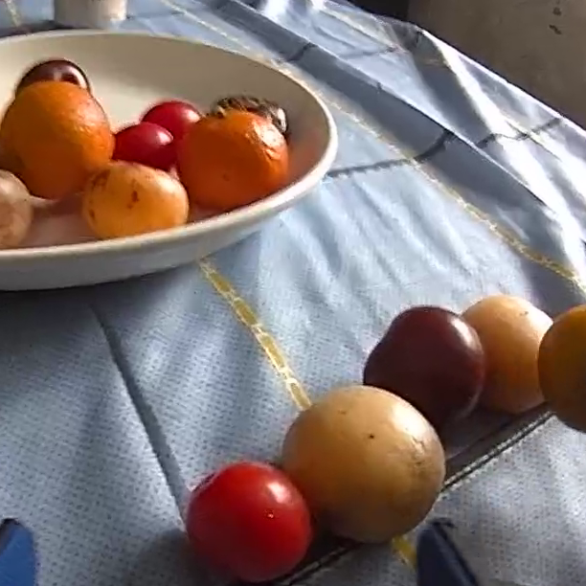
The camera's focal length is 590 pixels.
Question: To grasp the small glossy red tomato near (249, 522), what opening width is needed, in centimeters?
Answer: My estimate is 2.9cm.

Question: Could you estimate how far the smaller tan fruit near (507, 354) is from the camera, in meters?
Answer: The camera is 0.181m from the smaller tan fruit near (507, 354).

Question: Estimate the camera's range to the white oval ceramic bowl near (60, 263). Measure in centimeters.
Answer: About 17.3cm.

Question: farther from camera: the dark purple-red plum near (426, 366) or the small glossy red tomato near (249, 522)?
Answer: The dark purple-red plum is more distant.

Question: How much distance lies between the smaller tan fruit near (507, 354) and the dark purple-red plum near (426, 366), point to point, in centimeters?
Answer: I get 3.9cm.

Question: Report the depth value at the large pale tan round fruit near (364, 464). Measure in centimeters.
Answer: Close to 14.3cm.

